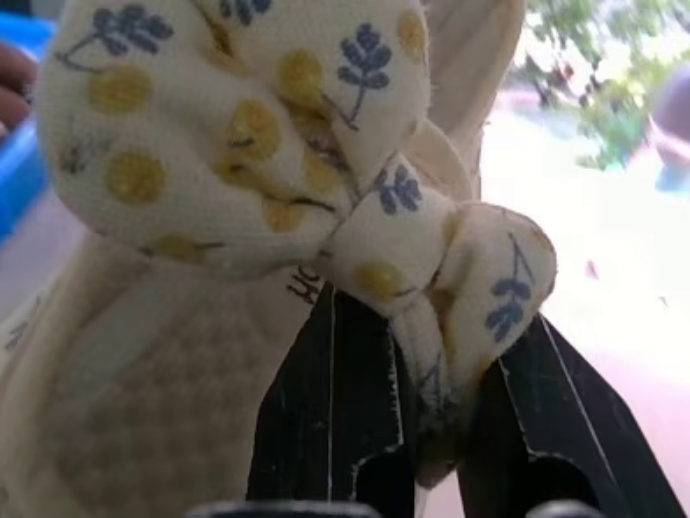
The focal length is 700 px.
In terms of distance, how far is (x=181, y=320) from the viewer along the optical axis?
0.114 meters

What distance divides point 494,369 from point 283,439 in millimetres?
23

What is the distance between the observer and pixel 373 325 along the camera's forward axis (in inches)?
2.91

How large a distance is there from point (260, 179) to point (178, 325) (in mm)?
50

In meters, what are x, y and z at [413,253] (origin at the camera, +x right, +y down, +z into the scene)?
(0.007, -0.001, 0.073)

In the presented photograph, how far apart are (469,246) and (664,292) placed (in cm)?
49.9

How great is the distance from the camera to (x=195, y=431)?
4.44 inches

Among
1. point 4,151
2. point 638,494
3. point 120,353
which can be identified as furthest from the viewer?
point 4,151

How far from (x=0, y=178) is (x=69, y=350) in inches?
14.85

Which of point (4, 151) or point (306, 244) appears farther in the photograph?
point (4, 151)

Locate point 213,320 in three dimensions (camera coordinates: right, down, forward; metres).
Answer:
(-0.022, 0.010, 0.117)

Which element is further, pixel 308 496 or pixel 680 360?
pixel 680 360

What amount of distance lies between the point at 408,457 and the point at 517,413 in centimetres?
1.1

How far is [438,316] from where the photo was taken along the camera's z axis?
0.244ft

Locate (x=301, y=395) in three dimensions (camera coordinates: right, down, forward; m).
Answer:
(-0.004, 0.013, 0.068)

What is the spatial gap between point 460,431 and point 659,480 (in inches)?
0.80

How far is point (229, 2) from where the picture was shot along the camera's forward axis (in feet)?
0.231

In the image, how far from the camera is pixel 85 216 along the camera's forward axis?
0.071 m

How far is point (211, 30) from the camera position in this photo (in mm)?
72

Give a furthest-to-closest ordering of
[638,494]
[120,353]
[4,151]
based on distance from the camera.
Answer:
[4,151], [120,353], [638,494]

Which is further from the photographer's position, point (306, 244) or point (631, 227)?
point (631, 227)

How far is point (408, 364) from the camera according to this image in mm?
72

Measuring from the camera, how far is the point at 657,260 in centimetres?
54.8
